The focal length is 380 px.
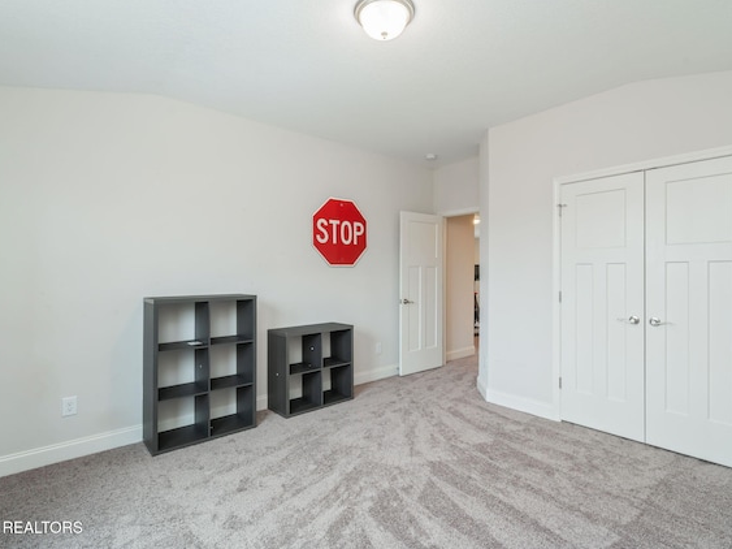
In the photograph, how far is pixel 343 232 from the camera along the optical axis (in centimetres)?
411

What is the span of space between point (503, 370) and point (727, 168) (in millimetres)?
2246

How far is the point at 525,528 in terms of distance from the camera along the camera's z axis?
5.94ft

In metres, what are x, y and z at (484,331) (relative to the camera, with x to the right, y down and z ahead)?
(1.23, 0.58, 3.82)

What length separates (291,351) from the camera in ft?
12.4

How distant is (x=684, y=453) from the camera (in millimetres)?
2493

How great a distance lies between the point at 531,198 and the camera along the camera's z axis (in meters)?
3.33

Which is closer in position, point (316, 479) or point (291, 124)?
point (316, 479)

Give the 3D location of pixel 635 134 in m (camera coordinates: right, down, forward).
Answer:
(2.00, -1.04, 2.71)

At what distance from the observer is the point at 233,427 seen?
3.05 meters

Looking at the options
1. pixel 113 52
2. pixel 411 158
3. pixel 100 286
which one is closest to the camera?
pixel 113 52

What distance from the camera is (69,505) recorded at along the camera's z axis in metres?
2.12

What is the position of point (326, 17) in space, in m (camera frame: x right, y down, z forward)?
(-0.20, -1.36, 2.00)

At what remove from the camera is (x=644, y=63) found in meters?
2.37

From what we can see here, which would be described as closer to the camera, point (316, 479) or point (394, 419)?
point (316, 479)

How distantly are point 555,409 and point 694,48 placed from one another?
2.70 meters

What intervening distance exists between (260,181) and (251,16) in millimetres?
1659

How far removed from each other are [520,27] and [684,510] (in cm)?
277

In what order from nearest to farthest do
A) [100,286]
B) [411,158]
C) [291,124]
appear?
[100,286] → [291,124] → [411,158]

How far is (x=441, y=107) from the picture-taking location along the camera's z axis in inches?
123

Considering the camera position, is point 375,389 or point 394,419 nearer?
point 394,419

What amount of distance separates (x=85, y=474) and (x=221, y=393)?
1024mm

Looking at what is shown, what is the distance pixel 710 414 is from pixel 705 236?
3.91 feet
